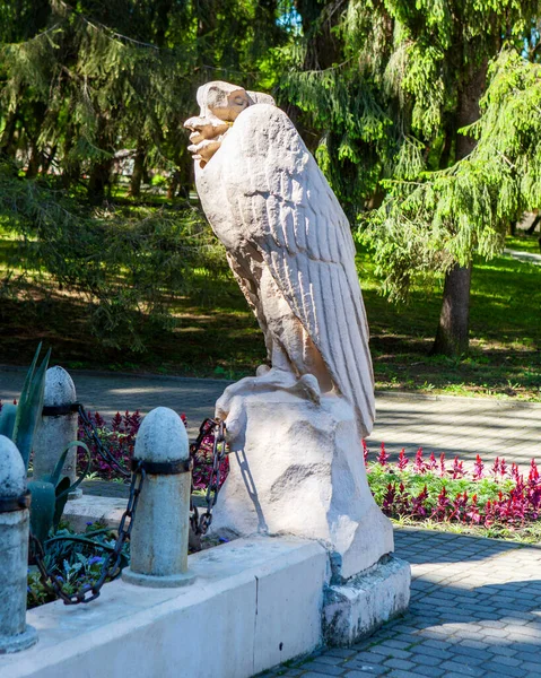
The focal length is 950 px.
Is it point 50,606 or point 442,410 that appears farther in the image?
point 442,410

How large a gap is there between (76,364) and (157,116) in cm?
475

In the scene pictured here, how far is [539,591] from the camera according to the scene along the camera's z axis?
20.4 feet

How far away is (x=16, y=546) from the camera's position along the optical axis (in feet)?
10.9

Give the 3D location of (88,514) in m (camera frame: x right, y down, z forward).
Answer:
(-1.11, 1.08, 5.84)

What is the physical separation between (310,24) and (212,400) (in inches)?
337

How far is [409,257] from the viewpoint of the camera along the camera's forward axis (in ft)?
55.6

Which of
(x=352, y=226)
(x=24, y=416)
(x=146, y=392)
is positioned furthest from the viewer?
(x=352, y=226)

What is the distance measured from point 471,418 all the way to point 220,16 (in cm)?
1021

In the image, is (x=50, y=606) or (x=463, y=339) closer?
(x=50, y=606)

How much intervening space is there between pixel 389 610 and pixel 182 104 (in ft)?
43.2

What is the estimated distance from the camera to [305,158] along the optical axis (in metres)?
5.26

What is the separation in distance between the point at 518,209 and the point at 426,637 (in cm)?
1176

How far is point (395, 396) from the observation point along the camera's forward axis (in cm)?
1557

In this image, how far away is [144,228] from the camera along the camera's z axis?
642 inches

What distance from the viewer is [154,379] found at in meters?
16.8

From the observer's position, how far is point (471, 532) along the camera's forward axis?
781cm

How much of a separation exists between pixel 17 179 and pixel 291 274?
1190 centimetres

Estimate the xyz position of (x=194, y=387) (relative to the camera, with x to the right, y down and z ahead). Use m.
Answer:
(-1.28, 0.81, 16.14)

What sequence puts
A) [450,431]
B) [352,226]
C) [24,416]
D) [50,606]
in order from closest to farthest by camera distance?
[50,606]
[24,416]
[450,431]
[352,226]

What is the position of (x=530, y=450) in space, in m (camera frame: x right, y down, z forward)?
(3.18, 1.36, 11.67)

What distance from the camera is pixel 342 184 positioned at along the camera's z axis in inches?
708

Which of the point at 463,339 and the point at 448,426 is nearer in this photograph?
the point at 448,426
